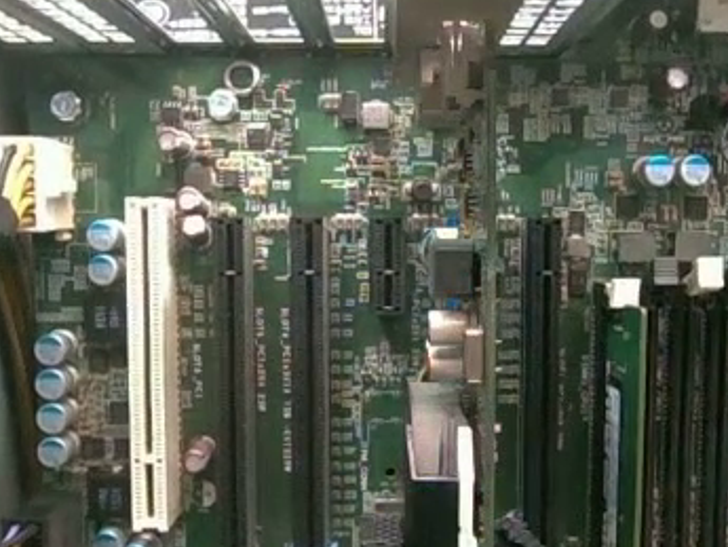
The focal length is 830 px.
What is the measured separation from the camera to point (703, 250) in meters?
0.219

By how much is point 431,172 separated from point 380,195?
0.015 metres

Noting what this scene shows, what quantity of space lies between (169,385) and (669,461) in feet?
0.444

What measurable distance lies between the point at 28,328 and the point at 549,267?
13.9 centimetres

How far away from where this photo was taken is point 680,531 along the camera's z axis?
0.221m

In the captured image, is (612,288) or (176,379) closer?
(612,288)

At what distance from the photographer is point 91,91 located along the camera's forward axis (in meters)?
0.223

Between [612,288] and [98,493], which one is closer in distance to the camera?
[612,288]

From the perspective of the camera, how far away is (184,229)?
217 millimetres

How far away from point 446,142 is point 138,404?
105mm

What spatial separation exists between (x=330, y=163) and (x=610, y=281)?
0.082 metres

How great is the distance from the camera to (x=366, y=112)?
0.724ft

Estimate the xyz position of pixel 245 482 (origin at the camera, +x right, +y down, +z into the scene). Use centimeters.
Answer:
(-3.2, 5.7, 22.6)

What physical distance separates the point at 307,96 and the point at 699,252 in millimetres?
113

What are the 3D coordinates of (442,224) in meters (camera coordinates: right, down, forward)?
(0.021, -0.013, 0.222)

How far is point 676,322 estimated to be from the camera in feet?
0.711

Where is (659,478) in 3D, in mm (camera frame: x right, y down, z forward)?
(80, 56, 221)

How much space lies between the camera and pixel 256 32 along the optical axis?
20.3cm

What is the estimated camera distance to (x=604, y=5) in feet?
0.554

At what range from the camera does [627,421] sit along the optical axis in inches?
7.95
